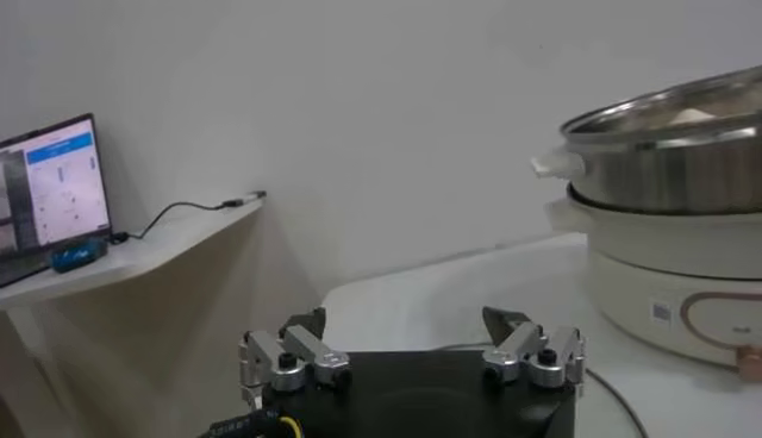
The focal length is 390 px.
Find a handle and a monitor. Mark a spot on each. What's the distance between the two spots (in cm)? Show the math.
Handle: at (562, 163), depth ≈ 39.9 cm
Monitor: at (54, 207), depth ≈ 75.6 cm
Gap in the image plane ≈ 82.9 cm
Depth gap = 75.6 − 39.9 = 35.7 cm
Straight-line distance = √(gap in the image plane² + depth gap²) = √(82.9² + 35.7²) = 90.3 cm
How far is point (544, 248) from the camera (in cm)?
67.4
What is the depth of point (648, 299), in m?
0.36
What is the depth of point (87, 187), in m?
0.74
